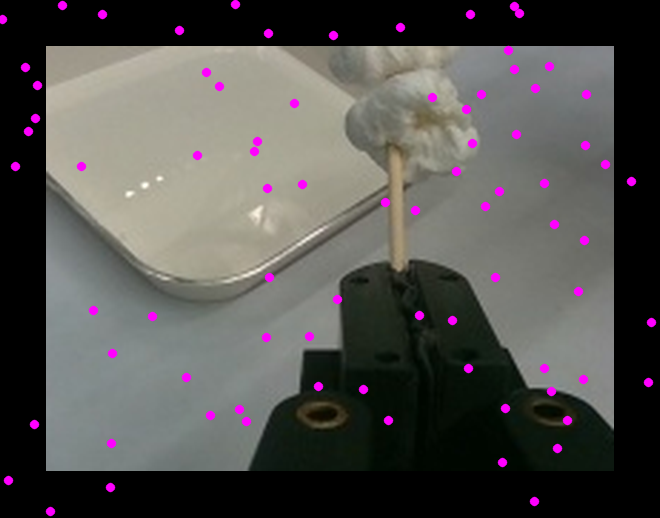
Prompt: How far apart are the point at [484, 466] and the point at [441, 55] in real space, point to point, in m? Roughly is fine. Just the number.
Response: 0.07

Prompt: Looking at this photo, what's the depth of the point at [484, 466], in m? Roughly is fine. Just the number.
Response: 0.08

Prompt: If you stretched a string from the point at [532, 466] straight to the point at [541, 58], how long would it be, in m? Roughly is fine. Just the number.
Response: 0.33

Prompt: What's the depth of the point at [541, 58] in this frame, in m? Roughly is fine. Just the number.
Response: 0.35

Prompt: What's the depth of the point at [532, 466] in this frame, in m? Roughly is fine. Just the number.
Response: 0.06

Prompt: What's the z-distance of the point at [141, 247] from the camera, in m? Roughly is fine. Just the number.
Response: 0.22

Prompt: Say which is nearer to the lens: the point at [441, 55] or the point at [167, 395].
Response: point at [441, 55]

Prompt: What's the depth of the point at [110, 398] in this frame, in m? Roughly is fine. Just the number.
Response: 0.18

